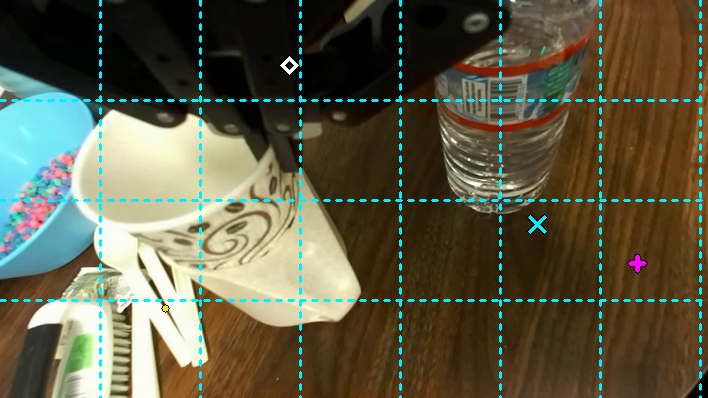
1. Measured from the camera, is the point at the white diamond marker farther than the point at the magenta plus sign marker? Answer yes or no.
No.
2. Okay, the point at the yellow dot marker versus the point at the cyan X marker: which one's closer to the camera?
The point at the cyan X marker.
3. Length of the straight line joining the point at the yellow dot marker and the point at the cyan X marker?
Approx. 269 mm.
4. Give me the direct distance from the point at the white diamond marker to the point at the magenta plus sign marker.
Approx. 239 mm.
